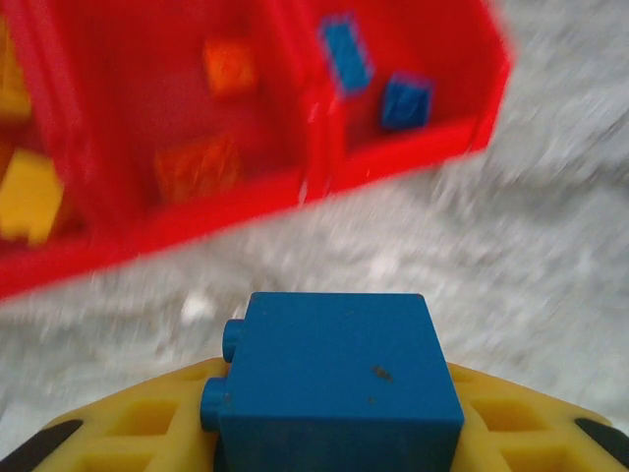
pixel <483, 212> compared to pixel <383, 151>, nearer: Pixel <383, 151>
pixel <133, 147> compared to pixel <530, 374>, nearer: Pixel <133, 147>
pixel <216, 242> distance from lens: 0.262 meters
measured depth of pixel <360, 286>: 0.276 meters
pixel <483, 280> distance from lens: 0.292 meters
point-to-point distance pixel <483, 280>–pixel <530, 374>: 0.080 meters
